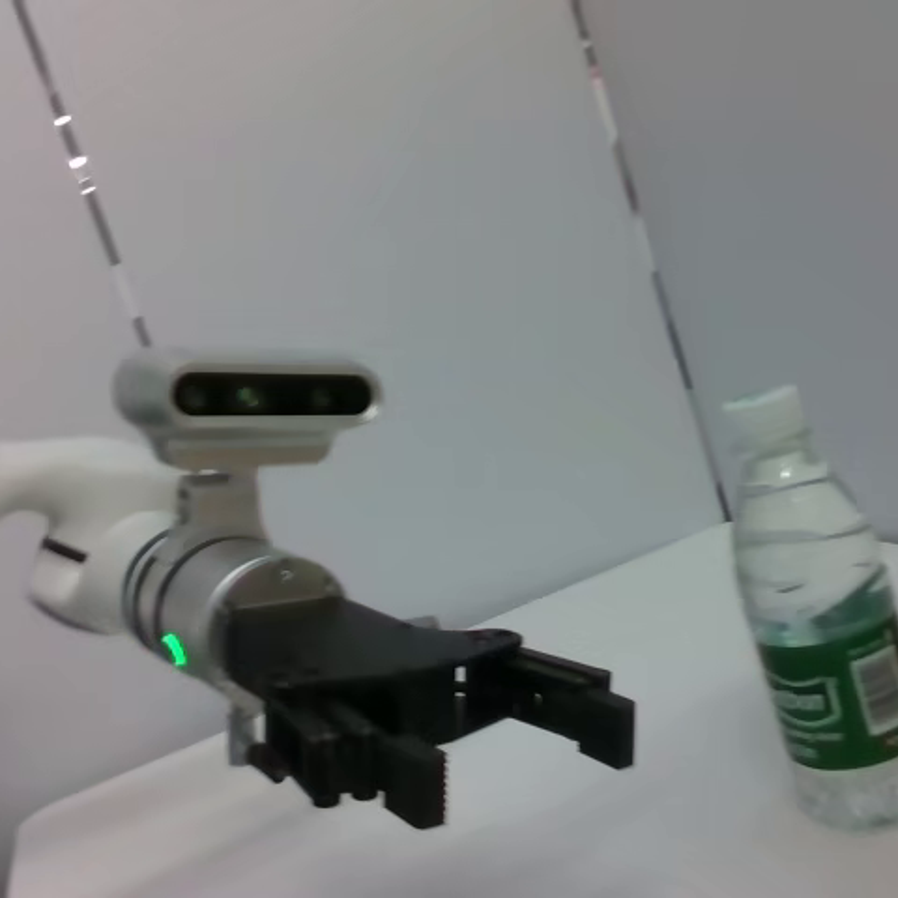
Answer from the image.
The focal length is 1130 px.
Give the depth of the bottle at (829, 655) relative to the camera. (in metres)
0.439 m
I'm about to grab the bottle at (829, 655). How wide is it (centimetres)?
5.7 cm
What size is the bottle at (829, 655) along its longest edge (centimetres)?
17.8 cm
